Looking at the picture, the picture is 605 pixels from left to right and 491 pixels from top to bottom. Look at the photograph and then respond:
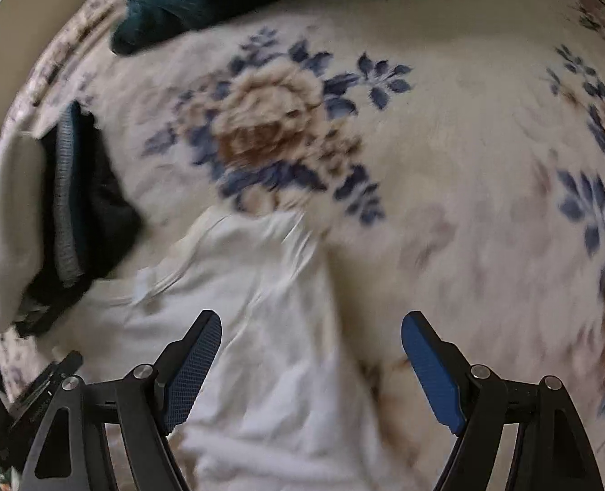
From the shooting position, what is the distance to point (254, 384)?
0.600 feet

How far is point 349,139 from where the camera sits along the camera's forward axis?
0.636 feet

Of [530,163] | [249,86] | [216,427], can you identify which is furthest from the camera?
[249,86]

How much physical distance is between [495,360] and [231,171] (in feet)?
0.832

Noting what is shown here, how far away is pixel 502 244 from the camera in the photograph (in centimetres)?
15.7

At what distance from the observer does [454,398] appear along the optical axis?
0.200 ft

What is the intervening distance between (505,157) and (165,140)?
0.311 metres

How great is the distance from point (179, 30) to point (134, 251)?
293 millimetres

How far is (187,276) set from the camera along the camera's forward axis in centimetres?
21.7

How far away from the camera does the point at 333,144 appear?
197 mm

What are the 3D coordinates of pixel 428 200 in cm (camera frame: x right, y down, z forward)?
(8.7, -3.1, 17.5)

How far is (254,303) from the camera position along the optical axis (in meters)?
0.194

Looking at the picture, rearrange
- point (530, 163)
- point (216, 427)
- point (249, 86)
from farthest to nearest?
point (249, 86)
point (216, 427)
point (530, 163)

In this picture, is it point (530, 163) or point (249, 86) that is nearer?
point (530, 163)

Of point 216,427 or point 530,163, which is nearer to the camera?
point 530,163

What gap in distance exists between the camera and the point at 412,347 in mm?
99

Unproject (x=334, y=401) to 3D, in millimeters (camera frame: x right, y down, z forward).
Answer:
(19, 98, 152)

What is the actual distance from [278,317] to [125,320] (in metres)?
0.177

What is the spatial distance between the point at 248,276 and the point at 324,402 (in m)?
0.104

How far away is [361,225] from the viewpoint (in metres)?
0.186

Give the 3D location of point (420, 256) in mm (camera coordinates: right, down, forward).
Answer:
(79, 7, 173)

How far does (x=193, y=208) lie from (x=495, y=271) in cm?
24.3
